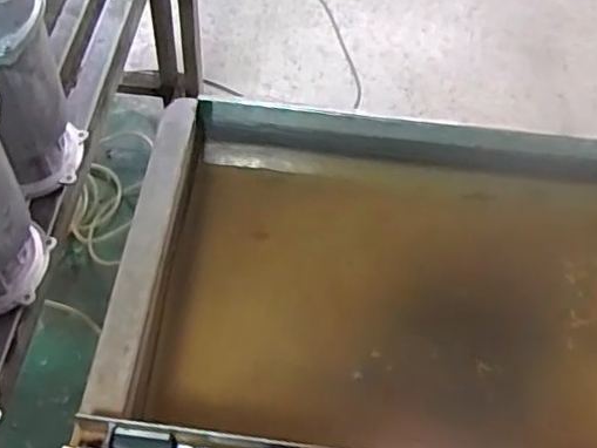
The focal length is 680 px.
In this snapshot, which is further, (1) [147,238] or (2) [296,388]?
(2) [296,388]

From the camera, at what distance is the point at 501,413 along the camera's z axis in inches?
35.26

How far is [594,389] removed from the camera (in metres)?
0.896

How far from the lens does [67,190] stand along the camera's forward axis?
30.91 inches

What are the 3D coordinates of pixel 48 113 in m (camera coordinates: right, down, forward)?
(-0.274, -0.122, 0.712)

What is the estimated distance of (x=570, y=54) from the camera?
6.691 ft

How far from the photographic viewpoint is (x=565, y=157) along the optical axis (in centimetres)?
93.7

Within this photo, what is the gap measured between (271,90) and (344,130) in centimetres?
110.4

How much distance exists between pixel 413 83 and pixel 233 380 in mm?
1405

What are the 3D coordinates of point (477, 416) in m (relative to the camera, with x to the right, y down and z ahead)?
(0.220, 0.235, 0.893)

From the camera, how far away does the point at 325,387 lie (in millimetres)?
882

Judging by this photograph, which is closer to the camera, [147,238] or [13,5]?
[13,5]

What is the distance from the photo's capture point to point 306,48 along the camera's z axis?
82.51 inches

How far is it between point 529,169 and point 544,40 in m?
1.319

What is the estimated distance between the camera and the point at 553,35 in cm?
206.9

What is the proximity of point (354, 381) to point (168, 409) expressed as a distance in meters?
0.236

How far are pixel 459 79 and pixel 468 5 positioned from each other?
35.4 cm

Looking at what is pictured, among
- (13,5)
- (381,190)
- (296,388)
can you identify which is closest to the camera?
(13,5)

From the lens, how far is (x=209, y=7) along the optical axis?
2.124 m

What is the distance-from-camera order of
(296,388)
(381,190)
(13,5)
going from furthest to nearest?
1. (381,190)
2. (296,388)
3. (13,5)

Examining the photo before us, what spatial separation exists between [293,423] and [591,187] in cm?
52.1

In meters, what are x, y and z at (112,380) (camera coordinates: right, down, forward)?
(-0.185, 0.151, 0.671)
